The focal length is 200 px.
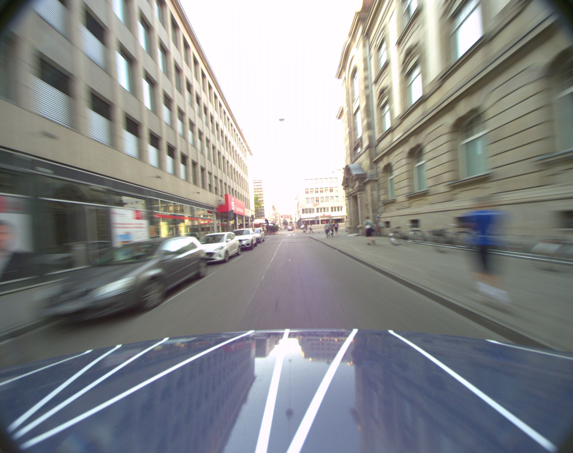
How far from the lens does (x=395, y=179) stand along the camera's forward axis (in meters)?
14.1

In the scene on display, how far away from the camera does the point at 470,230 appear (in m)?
3.29

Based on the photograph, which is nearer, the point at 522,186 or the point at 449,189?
the point at 522,186

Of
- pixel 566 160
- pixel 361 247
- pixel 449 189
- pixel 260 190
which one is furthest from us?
pixel 260 190

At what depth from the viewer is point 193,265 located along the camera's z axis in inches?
242

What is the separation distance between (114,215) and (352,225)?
19.2 m

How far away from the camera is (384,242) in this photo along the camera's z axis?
13.4 m

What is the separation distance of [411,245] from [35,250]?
50.3 ft

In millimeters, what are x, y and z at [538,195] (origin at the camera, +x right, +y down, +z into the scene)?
(7543, -993, 6053)

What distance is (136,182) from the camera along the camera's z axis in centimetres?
1035

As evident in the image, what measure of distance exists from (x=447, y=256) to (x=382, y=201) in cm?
929

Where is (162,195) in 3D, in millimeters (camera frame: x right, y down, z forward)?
(-7779, -2071, 12538)

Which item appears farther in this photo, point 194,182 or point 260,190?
point 260,190

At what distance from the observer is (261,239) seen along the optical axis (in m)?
21.1

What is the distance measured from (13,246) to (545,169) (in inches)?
606

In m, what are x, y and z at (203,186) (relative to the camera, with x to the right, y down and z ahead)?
(-8.14, -4.10, 19.51)

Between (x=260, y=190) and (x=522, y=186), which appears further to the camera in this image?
(x=260, y=190)

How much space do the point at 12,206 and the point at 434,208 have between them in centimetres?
1607

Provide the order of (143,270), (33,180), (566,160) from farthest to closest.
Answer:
(33,180) > (566,160) > (143,270)

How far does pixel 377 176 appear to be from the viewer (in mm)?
16736

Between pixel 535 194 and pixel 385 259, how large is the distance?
184 inches

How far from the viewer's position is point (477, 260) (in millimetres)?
3211

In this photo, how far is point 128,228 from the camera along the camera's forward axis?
32.1 ft
